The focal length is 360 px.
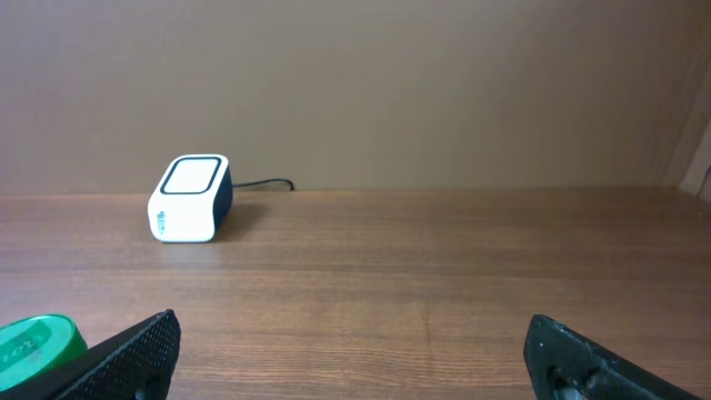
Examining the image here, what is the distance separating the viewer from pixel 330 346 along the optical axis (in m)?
0.325

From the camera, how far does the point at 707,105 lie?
0.557 meters

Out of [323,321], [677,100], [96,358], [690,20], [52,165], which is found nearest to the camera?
[96,358]

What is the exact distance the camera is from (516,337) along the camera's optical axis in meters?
0.327

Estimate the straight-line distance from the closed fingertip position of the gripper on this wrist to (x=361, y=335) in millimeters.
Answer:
258

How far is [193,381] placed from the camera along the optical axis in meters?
0.294

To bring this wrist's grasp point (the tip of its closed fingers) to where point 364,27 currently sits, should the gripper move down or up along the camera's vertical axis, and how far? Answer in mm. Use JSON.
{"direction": "up", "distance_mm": 284}

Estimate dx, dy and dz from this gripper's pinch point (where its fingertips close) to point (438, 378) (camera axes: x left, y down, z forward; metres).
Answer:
(-0.070, 0.111, 0.196)

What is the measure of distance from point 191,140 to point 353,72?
295 millimetres

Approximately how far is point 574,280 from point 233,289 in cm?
37.9

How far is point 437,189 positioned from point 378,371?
15.41 inches

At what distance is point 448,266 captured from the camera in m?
0.429

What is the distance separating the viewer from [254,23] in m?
0.524

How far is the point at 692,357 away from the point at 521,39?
430mm

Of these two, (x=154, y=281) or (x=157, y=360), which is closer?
(x=157, y=360)

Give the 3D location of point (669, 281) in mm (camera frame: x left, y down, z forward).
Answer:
(-348, 91, 392)

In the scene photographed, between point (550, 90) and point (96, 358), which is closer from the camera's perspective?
point (96, 358)

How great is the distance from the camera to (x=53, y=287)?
0.410 m

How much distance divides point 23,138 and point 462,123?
0.742 m

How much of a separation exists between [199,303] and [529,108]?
1.783ft

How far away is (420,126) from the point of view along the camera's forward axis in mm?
585

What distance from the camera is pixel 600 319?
0.345 meters

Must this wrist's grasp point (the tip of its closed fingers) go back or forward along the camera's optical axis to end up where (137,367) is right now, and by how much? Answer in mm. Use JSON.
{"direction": "back", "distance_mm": 18}

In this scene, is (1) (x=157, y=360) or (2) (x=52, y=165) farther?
(2) (x=52, y=165)

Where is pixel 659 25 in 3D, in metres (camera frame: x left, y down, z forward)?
(-0.439, -0.248, 0.511)

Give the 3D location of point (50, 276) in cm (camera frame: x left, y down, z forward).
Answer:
(36.4, 9.4, 43.1)

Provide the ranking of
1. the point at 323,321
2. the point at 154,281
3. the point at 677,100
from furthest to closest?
the point at 677,100, the point at 154,281, the point at 323,321
